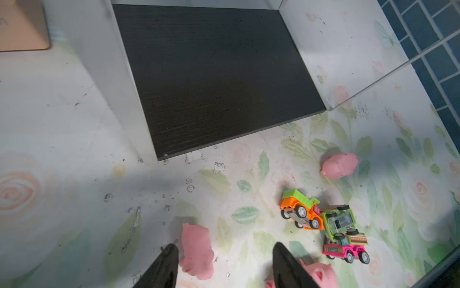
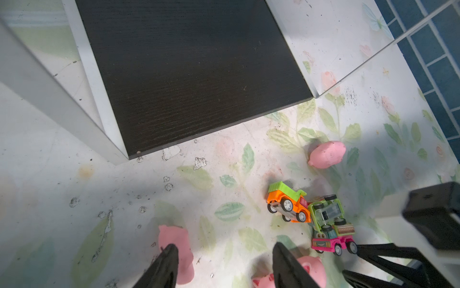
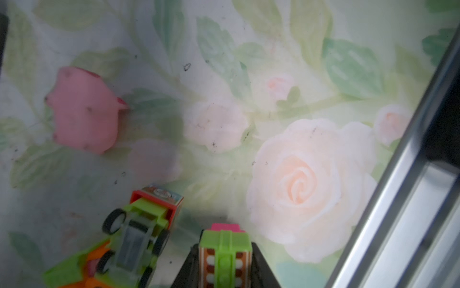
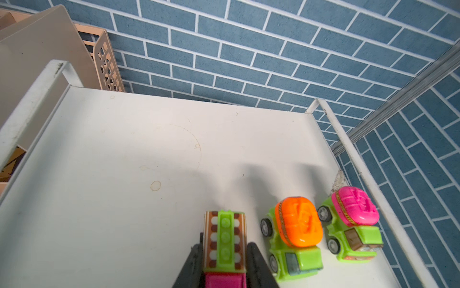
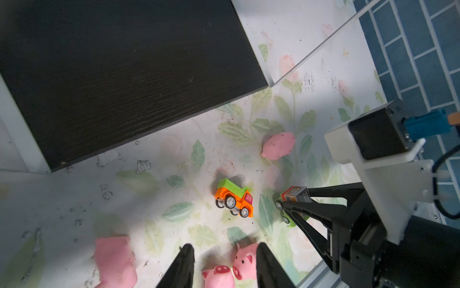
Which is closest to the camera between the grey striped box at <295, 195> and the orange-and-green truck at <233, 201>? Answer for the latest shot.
The orange-and-green truck.
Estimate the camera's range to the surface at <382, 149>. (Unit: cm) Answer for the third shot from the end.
About 10.6 cm.
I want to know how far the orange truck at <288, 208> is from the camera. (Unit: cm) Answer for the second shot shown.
About 17.6 cm.
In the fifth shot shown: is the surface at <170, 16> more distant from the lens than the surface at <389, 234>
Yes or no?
Yes.
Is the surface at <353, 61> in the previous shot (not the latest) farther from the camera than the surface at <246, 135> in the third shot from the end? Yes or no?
Yes.
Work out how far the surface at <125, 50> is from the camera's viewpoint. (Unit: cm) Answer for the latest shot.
About 17.3 cm.
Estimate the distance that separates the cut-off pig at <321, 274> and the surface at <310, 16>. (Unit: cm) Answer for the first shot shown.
About 42.9 cm.
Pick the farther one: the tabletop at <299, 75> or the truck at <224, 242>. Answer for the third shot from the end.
The tabletop.
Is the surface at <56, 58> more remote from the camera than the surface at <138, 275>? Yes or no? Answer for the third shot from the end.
Yes.
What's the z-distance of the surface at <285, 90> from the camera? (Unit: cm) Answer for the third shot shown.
About 10.5 cm.
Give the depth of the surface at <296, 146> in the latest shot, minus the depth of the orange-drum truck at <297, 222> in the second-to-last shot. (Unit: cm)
16.8 cm.
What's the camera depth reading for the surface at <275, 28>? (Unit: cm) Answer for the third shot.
About 10.2 cm.
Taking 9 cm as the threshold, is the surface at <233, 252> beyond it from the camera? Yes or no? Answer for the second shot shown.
Yes.
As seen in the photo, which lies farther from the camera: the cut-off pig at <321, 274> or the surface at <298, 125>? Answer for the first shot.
The surface at <298, 125>.
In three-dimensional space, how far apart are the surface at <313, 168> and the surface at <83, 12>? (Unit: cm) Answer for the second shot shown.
About 32.9 cm.
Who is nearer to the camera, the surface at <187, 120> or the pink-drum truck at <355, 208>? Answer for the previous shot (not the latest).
The pink-drum truck at <355, 208>.
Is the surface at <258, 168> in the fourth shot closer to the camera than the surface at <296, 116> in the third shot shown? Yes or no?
No.
